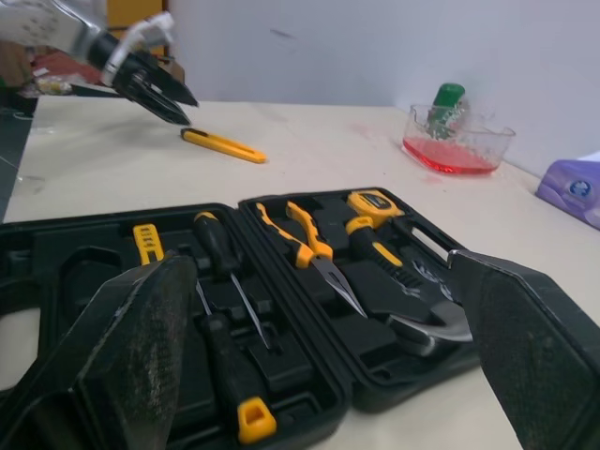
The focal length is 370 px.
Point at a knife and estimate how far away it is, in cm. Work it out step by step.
Location: (226, 146)
Endpoints: (180, 132), (266, 158)
Span in pixels = sqrt((266 - 180)^2 + (158 - 132)^2) = 90 px
True span ≈ 13.6 cm
Depth = focal length * true span / span in pixels = 370 * 13.6 / 90 = 55.9 cm
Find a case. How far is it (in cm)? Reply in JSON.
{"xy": [282, 282], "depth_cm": 27.1}
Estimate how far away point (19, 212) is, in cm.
34.2
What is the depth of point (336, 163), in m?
0.571
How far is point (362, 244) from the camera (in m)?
0.333
